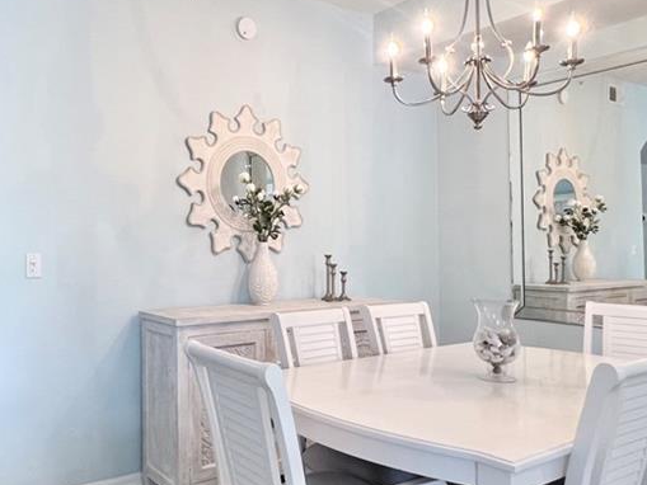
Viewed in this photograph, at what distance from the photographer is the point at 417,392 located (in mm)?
1914

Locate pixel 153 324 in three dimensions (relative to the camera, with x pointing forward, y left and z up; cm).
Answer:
(280, 84, -40)

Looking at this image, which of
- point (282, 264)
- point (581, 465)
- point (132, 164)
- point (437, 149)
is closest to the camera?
point (581, 465)

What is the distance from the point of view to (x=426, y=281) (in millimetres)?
4484

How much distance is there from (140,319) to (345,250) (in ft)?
5.06

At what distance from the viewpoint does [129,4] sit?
303 centimetres

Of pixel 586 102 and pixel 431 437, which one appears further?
pixel 586 102

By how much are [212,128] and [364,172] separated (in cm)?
122

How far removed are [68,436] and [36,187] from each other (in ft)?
3.97

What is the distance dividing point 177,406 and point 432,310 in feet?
7.83

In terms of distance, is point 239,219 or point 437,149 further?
point 437,149

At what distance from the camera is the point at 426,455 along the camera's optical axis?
1445mm

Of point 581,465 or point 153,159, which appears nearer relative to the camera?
point 581,465

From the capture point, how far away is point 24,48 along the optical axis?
2654 millimetres

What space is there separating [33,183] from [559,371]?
232cm

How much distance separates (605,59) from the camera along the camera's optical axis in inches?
151

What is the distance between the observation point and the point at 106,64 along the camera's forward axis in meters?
2.92

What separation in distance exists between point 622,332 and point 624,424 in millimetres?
1445

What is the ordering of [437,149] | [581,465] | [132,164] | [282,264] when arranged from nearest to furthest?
[581,465] < [132,164] < [282,264] < [437,149]

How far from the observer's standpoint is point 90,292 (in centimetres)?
278

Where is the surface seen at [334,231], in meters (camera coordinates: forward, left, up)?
(3.95, -0.04, 0.06)

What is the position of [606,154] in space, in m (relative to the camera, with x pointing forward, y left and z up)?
(3.84, -1.53, 0.47)

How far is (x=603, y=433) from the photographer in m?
1.42
